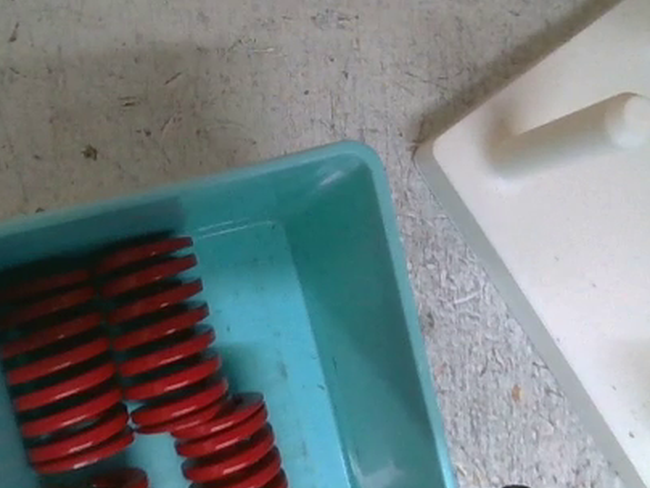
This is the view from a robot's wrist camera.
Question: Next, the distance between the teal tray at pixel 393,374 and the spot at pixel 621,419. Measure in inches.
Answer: 4.7 inches

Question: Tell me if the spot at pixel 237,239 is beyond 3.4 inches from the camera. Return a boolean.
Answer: true

